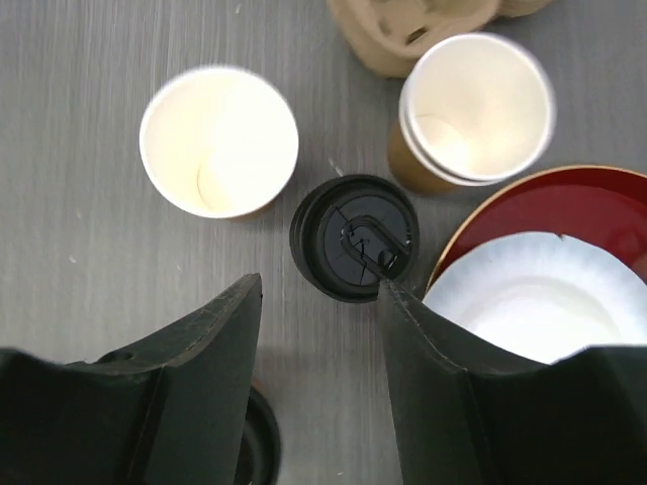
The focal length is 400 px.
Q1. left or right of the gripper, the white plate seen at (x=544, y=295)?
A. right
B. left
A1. A.

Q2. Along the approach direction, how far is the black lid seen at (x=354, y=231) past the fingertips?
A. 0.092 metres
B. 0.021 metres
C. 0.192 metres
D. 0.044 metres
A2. A.

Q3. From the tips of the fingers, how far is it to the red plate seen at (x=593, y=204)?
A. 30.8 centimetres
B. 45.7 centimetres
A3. A.

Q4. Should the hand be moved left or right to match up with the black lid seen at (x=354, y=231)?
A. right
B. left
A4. A.

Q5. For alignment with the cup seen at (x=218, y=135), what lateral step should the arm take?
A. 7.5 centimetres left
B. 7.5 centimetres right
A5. A.

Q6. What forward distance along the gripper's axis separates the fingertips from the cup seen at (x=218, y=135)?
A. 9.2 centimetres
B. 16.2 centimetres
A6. B.

